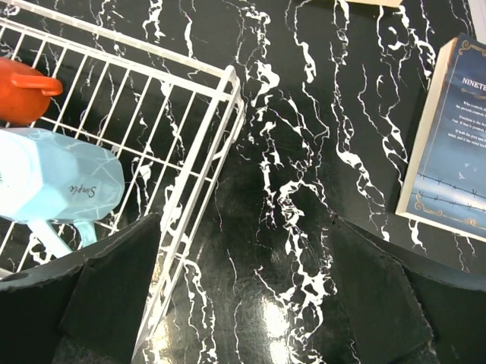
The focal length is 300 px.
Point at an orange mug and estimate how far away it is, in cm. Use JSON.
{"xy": [26, 90], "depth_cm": 29.4}
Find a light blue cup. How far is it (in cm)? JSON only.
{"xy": [59, 178], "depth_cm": 21.8}
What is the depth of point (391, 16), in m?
0.36
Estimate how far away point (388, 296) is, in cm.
8.7
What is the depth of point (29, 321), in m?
0.06
